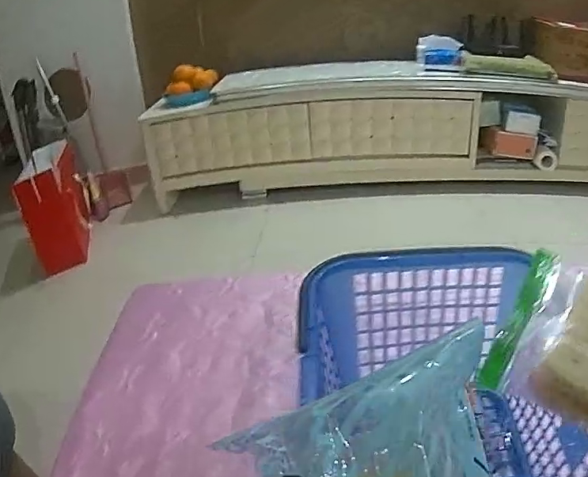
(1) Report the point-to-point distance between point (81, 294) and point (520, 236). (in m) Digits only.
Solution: 1.3
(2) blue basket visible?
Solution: yes
